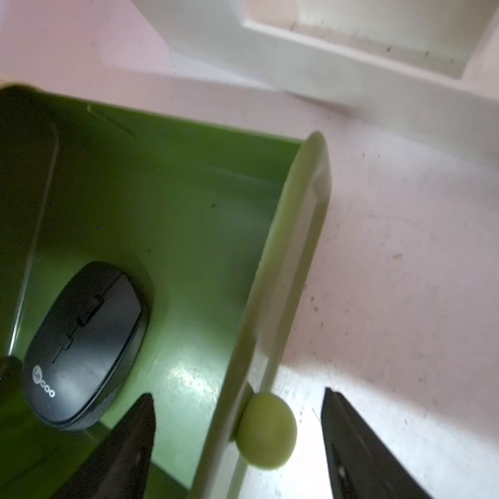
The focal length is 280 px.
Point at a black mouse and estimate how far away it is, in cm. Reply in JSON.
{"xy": [88, 338], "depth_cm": 16.9}
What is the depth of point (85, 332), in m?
0.17
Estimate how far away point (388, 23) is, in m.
0.11
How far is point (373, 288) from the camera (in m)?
0.13
